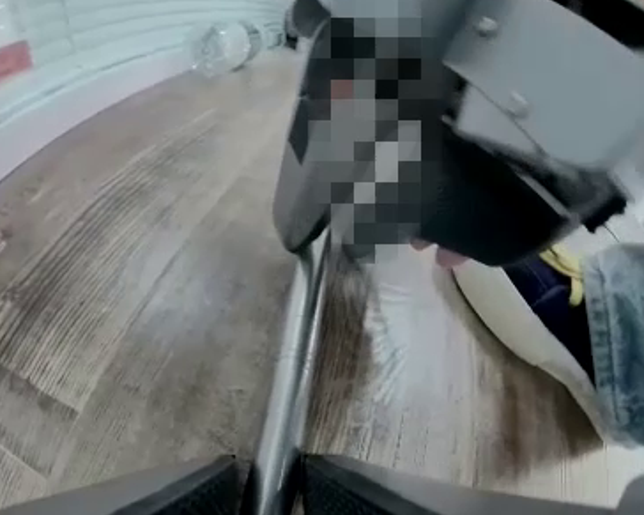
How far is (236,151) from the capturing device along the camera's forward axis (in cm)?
23.5

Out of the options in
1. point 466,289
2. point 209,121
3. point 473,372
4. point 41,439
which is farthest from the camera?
point 209,121

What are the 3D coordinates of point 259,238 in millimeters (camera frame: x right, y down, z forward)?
(-39, -13, 169)

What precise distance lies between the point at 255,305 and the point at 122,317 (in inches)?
2.75

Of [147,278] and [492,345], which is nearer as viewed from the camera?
[147,278]

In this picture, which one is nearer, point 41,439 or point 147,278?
point 41,439

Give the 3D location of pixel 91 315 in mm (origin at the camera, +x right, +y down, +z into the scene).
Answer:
(-116, 24, 102)

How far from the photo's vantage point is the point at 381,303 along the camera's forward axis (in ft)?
0.528

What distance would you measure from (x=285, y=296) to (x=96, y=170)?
0.197 meters

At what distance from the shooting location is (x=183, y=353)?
0.106 metres

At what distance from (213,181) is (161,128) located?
4.73 inches

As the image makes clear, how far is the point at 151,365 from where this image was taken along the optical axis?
97mm

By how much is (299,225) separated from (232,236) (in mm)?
54

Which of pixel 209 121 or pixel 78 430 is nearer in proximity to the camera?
pixel 78 430

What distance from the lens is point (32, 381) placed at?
2.76 inches

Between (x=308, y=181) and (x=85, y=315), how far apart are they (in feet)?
0.418

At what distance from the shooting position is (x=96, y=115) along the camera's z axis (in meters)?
0.248

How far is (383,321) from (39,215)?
0.251 m

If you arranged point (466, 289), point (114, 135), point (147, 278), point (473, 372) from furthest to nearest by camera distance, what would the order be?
point (114, 135) > point (466, 289) > point (473, 372) > point (147, 278)

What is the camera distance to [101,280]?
4.62 inches

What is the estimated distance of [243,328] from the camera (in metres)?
0.124

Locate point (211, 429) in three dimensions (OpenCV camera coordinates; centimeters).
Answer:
(-4.4, 7.0, 8.8)

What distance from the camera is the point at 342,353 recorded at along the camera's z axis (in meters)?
0.131
